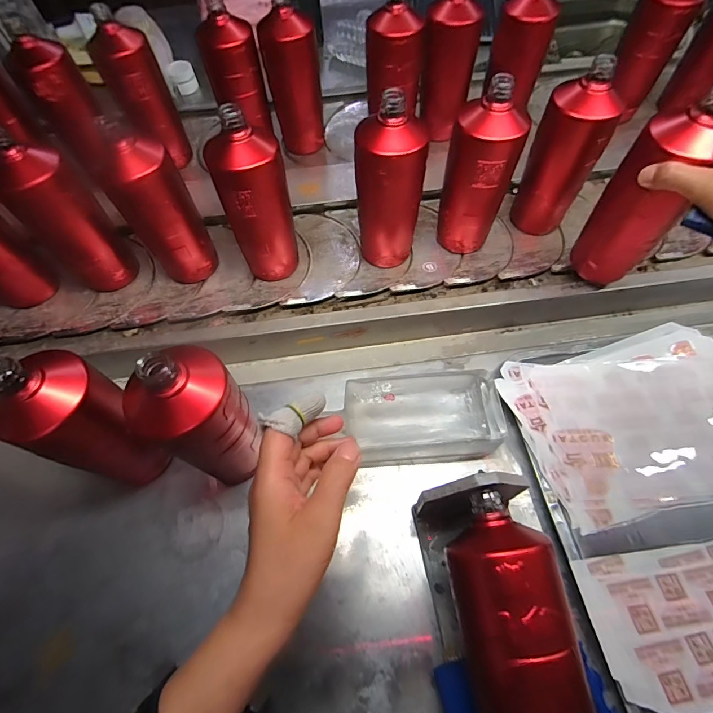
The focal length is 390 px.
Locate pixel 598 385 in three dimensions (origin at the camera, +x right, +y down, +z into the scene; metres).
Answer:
(0.303, 0.036, 0.486)

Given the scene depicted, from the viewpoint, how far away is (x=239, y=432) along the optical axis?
35.2cm

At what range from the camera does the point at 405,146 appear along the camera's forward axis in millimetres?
413

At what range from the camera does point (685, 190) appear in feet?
1.145

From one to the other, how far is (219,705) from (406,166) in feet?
1.559

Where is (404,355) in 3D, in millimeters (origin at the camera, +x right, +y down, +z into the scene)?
(70, -1, 562)

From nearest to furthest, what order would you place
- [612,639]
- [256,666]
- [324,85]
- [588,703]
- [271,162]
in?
[256,666] → [588,703] → [612,639] → [271,162] → [324,85]

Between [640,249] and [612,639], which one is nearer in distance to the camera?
[612,639]

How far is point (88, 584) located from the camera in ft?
1.328

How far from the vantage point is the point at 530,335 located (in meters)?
0.574

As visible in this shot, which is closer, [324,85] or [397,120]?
[397,120]

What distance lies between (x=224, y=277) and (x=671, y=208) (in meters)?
0.540

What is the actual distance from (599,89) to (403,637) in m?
0.607

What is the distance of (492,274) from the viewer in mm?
545

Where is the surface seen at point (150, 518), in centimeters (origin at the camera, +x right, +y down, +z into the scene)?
(-23.1, 18.2, 43.5)

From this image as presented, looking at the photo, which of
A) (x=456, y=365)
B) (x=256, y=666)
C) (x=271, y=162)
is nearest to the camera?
(x=256, y=666)

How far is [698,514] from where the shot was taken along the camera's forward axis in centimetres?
42.0

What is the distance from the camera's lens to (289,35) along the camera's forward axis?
1.807 ft

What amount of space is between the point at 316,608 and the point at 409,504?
0.452 ft

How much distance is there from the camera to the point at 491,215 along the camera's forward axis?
52.7 centimetres

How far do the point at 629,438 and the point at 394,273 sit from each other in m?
0.357

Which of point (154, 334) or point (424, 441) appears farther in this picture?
point (154, 334)

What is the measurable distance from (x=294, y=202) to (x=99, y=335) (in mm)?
345
